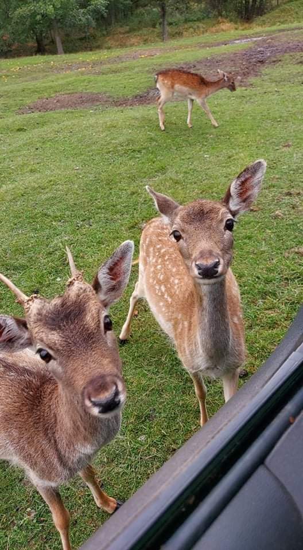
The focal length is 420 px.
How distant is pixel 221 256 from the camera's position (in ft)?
7.75

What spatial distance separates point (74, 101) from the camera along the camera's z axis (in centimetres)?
1277

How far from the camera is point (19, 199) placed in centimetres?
687

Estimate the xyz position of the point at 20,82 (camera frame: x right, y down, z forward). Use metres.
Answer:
(-5.39, -7.91, 17.14)

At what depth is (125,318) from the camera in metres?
4.29

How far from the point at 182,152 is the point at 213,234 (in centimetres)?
585

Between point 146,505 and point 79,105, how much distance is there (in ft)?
41.8

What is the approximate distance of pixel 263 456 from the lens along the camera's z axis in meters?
1.02

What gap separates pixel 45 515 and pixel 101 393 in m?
1.58

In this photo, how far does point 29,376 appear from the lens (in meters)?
2.57

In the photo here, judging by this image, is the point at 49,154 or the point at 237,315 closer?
the point at 237,315

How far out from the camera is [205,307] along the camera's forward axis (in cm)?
253

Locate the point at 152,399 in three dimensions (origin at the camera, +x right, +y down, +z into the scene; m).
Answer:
(0.01, 0.99, 3.33)

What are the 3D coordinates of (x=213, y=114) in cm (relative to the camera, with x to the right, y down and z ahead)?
(145, -377, 980)

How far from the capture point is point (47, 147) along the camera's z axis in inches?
357

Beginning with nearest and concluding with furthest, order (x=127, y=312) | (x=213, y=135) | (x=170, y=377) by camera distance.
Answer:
(x=170, y=377), (x=127, y=312), (x=213, y=135)

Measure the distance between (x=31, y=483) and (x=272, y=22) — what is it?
29.3 meters

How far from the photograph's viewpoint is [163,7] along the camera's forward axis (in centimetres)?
2606

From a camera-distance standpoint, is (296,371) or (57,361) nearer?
(296,371)

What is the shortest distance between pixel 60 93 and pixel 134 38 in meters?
19.2

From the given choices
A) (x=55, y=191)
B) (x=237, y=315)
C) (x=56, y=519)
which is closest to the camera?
(x=56, y=519)

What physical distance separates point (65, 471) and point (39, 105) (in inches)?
499
